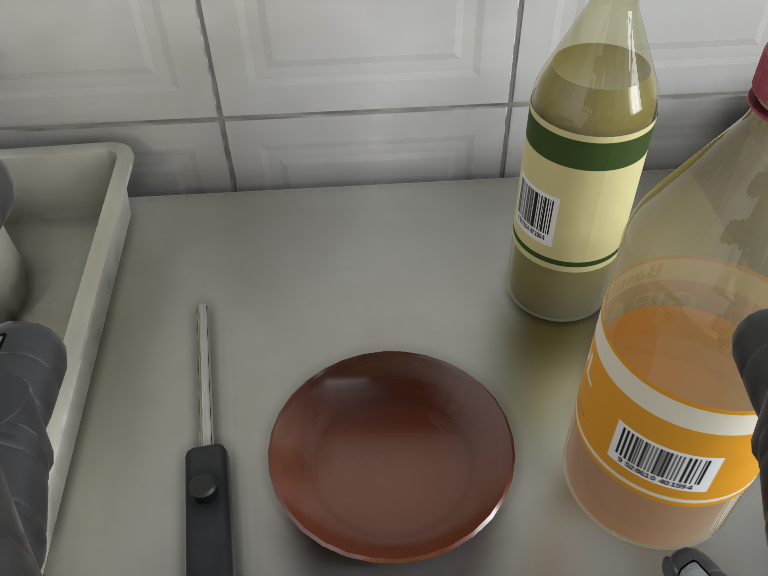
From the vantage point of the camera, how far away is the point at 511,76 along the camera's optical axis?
603 millimetres

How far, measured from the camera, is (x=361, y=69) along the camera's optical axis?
589 mm

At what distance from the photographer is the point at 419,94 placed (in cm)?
60.7

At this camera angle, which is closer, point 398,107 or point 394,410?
point 394,410

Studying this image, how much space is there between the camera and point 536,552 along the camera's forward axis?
1.353 ft

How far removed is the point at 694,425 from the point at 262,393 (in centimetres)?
28.0

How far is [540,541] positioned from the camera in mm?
417

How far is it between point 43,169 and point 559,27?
437mm

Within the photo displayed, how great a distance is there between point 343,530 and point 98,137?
40.4 cm

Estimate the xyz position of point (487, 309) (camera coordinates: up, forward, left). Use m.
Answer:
(-0.016, 0.548, -0.078)

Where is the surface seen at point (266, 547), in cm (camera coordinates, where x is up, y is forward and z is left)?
(-14.9, 41.8, 6.8)

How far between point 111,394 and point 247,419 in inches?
3.90

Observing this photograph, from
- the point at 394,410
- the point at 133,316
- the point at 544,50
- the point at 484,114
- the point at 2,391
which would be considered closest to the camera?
the point at 2,391

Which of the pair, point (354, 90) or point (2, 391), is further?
point (354, 90)

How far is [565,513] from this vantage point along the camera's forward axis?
42.9 centimetres

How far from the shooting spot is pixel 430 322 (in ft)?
1.772

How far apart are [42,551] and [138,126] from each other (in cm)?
55.9

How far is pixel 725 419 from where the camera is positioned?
0.318 meters

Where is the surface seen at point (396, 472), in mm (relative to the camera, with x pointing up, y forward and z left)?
(-110, 435, -7)

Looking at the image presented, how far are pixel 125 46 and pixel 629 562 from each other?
1.656 ft

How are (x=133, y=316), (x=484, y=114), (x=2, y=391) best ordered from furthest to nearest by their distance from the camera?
(x=484, y=114), (x=133, y=316), (x=2, y=391)

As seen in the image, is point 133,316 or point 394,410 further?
point 133,316

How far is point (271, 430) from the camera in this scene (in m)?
0.475
